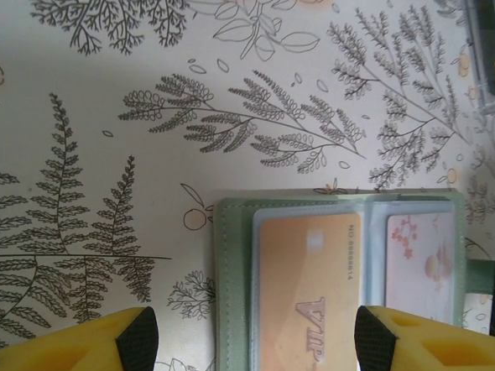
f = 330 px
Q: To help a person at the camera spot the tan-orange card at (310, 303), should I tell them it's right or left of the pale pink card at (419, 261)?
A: left
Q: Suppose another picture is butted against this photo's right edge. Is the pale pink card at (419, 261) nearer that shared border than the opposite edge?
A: yes
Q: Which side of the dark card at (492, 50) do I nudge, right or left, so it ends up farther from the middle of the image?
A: left
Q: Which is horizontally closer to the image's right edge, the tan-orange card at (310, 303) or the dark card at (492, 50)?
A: the dark card
